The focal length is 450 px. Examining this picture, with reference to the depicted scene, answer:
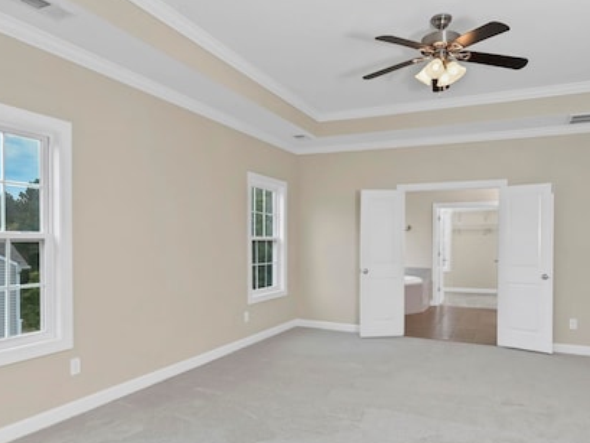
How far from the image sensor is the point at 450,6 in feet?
10.5

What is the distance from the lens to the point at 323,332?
6236 mm

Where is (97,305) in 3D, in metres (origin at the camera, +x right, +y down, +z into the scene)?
(-1.55, 0.66, 3.51)

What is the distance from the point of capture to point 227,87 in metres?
4.11

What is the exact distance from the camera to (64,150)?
10.8ft

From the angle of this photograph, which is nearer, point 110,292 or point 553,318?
point 110,292

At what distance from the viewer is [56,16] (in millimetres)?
2894

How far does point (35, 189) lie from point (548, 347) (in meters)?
5.39

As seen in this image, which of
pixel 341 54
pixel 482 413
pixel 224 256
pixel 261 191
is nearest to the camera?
pixel 482 413

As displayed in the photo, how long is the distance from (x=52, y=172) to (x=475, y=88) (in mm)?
4086

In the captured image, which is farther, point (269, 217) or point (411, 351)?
point (269, 217)

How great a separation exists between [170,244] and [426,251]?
6381mm

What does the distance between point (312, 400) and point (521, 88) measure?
384 centimetres

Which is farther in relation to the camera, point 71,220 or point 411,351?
point 411,351

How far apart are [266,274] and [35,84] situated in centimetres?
367

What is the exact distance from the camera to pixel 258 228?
6.01 meters

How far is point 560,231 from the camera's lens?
5.30 m

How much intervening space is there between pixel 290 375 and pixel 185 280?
140cm

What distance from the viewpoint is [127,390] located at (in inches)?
146

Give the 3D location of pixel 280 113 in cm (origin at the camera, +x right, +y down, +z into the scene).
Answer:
(-15, -117, 499)

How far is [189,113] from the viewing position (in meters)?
4.57

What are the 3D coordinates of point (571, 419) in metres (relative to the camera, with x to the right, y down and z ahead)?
(2.02, 1.44, 3.13)

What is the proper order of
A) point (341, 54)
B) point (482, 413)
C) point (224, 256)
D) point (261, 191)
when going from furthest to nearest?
point (261, 191) > point (224, 256) > point (341, 54) > point (482, 413)
